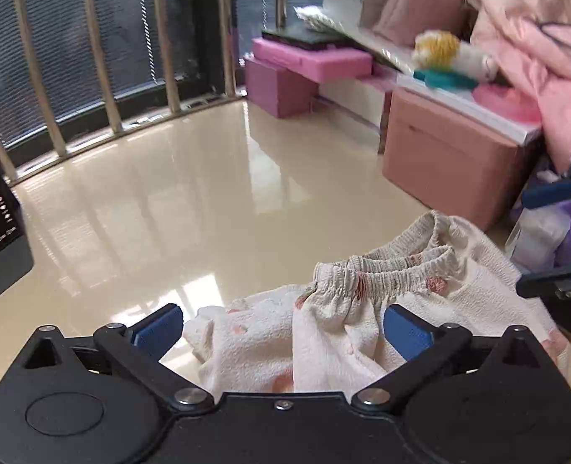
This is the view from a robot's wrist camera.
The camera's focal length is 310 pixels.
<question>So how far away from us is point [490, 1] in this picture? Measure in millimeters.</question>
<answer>298 millimeters</answer>
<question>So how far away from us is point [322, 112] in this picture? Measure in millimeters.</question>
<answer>564 millimeters</answer>
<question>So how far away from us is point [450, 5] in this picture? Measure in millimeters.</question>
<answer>388 millimeters</answer>
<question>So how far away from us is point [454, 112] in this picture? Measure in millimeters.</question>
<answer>304 millimeters</answer>
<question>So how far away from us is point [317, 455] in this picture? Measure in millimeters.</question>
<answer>42 millimeters</answer>
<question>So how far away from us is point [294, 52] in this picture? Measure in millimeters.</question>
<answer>462 millimeters</answer>
